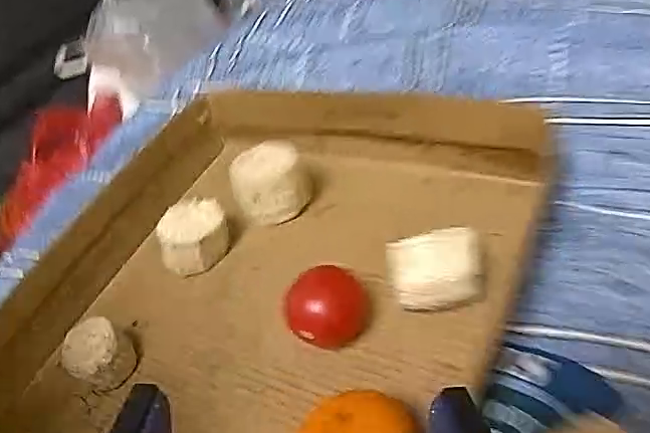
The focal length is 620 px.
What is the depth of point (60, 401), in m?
0.261
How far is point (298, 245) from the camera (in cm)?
28.4
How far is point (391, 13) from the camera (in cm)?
40.1
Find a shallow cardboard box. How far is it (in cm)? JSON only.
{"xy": [376, 123], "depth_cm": 29.8}
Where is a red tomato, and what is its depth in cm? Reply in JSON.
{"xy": [327, 304], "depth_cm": 22.6}
